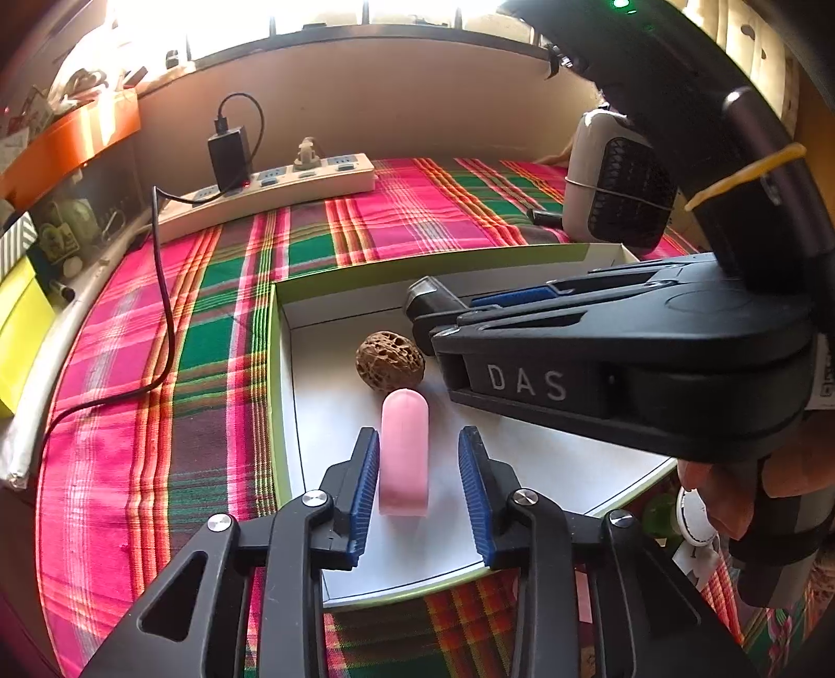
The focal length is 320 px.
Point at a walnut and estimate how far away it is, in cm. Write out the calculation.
Pixel: (390, 363)
Endpoints: (365, 339), (414, 387)
Size in pixels = sqrt((414 - 365)**2 + (387 - 339)**2) = 69 px
Physical size ~ 3.0 cm
Depth = focal length * physical size / size in pixels = 320 * 3.0 / 69 = 13.9 cm
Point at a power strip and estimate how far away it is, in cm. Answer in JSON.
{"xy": [343, 175], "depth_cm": 28.4}
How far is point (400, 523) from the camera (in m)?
0.114
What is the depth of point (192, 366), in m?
0.156
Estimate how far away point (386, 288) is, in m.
0.172
